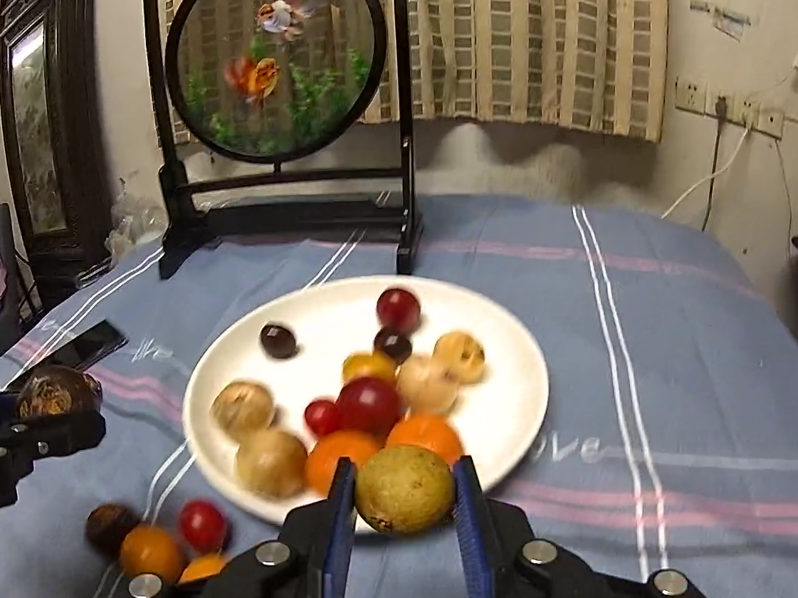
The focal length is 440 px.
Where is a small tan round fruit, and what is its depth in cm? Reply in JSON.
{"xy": [403, 490], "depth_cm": 10.4}
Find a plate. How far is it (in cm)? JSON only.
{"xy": [498, 413], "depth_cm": 29.1}
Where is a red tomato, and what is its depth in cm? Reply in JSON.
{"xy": [206, 529], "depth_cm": 21.1}
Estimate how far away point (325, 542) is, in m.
0.08
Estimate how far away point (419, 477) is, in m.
0.11
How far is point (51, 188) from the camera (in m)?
1.15
